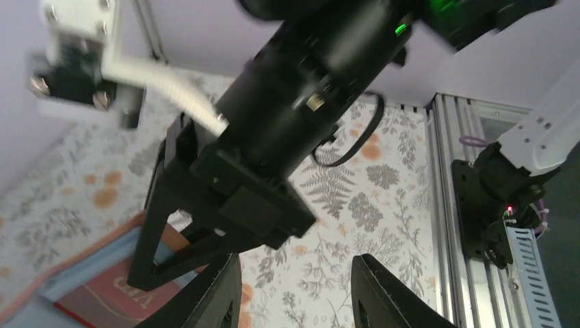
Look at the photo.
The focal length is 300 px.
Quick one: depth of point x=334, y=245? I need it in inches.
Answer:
18.2 in.
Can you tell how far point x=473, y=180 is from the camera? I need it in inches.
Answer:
20.2 in.
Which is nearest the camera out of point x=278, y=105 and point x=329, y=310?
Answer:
Point x=278, y=105.
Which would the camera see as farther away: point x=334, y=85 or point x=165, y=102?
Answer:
Point x=165, y=102.
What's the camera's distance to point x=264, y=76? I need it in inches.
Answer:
5.4 in.
